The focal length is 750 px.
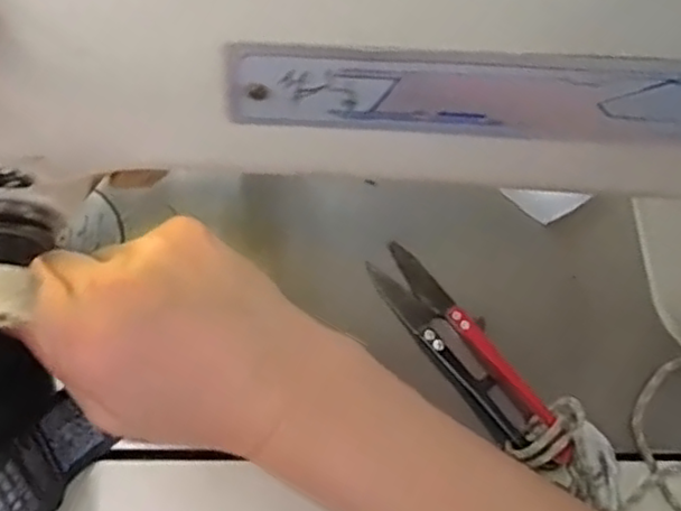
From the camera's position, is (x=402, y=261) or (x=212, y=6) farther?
(x=402, y=261)

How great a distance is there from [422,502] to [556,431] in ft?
0.201

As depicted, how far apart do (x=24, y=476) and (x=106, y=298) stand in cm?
6.8

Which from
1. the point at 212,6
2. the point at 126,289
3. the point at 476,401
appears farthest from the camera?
the point at 476,401

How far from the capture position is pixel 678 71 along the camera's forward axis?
135mm

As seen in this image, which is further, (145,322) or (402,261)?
(402,261)

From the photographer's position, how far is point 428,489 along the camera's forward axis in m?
0.272

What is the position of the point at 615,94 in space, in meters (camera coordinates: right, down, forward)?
(0.050, -0.030, 0.139)

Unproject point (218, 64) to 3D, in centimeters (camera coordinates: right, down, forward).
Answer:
(-2.2, -3.5, 13.2)

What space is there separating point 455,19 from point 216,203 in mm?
224

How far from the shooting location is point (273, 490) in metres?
0.291

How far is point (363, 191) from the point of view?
1.104 ft

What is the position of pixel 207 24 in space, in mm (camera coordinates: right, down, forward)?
(-23, -41, 126)

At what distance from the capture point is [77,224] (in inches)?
12.79

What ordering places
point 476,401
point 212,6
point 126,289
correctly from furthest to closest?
point 476,401
point 126,289
point 212,6

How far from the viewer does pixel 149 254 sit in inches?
10.21

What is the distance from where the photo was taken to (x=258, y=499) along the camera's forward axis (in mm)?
290

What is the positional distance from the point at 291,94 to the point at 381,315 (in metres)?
0.207

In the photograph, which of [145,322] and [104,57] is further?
[145,322]

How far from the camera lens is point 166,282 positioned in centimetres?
25.8

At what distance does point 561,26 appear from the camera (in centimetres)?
12.7

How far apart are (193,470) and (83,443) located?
4.4 centimetres

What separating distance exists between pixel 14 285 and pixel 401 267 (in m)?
0.179
